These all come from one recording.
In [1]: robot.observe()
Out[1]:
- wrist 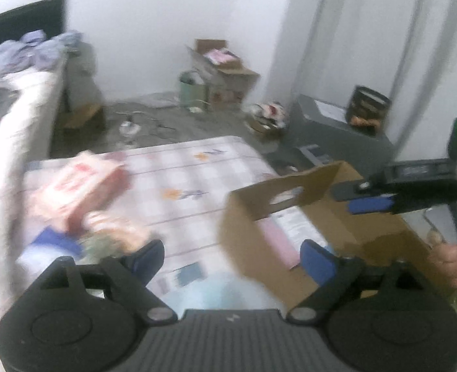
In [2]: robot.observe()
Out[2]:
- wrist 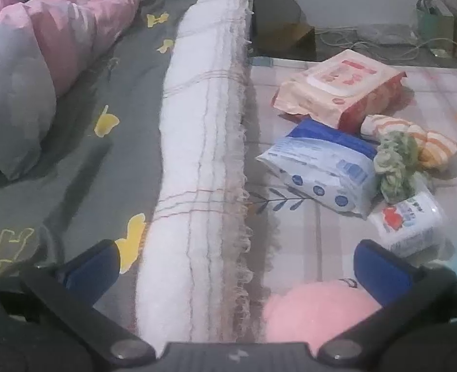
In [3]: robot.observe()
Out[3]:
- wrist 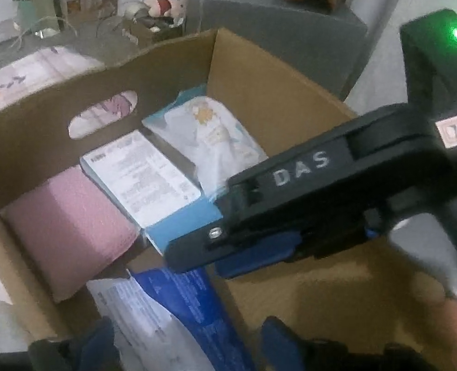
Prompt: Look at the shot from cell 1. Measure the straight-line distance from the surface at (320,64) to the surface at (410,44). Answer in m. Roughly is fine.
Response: 0.70 m

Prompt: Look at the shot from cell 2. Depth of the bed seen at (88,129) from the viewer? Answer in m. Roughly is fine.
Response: 0.50 m

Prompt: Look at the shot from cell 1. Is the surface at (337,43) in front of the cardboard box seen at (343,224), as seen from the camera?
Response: no

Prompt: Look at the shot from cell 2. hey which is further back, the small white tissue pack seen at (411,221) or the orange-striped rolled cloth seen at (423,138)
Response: the orange-striped rolled cloth

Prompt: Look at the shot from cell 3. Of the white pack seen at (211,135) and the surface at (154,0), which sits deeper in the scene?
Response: the surface at (154,0)

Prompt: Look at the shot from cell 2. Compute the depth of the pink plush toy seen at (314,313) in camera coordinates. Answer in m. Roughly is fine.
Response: 0.23 m

